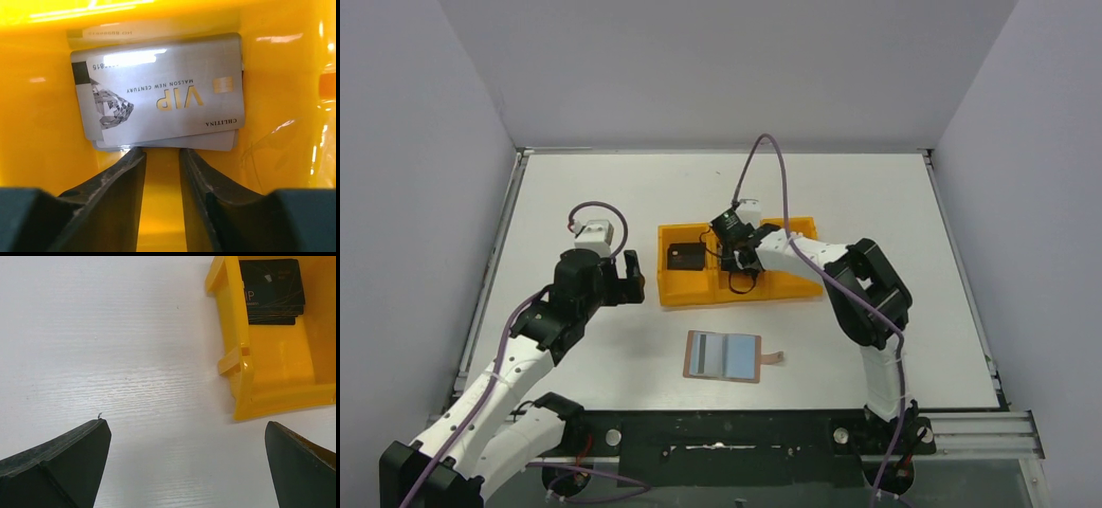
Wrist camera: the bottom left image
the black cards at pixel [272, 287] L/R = right
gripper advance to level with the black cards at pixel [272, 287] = 203 millimetres
